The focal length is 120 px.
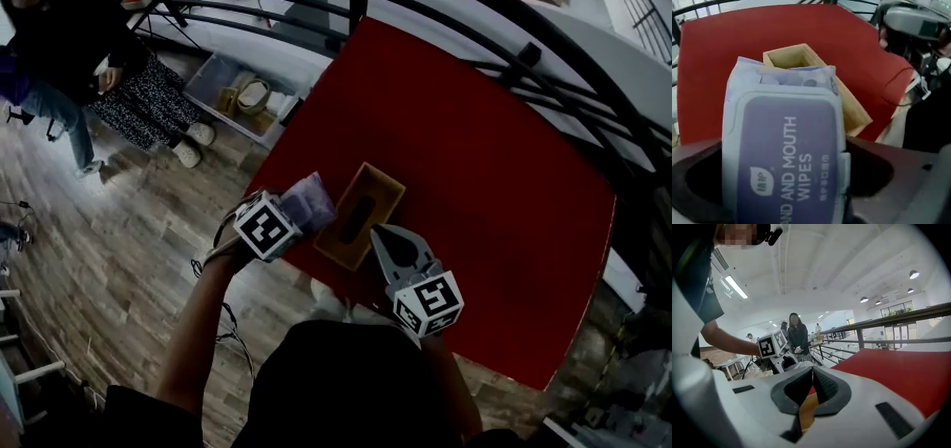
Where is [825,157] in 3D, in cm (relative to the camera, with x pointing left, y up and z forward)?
(-0.9, -2.9, 7.8)

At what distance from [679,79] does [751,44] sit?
10.84 inches

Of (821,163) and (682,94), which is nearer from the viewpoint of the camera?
(821,163)

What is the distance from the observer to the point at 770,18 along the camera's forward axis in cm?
44.1

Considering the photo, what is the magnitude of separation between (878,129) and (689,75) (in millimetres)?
586

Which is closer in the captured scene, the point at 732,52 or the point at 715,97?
the point at 715,97

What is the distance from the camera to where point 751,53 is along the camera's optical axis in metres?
0.326

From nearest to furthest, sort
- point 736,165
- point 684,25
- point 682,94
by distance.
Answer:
point 736,165, point 682,94, point 684,25

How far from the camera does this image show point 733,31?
341 millimetres

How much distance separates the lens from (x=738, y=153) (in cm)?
6.2

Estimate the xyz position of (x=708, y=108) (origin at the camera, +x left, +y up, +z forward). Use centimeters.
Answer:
(24.5, -0.7, 22.0)

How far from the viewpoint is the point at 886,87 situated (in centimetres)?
43.8

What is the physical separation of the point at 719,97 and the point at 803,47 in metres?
0.257

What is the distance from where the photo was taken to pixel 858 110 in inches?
9.74

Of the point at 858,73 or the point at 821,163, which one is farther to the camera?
the point at 858,73

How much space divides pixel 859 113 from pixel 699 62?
1.576 feet

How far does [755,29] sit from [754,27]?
0.077 feet

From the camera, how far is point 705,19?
0.319m

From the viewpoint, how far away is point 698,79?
0.754 ft

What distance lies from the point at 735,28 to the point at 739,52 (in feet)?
0.592

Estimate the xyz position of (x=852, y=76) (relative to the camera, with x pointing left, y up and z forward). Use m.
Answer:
(-0.148, 0.117, 0.407)

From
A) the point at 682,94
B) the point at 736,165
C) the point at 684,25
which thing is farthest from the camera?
the point at 684,25

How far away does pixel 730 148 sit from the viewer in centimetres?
6.1
